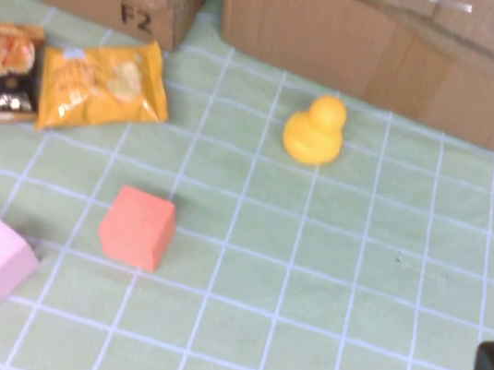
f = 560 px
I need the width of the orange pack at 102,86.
5.8 centimeters
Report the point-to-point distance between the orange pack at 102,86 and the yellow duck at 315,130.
15.6 centimeters
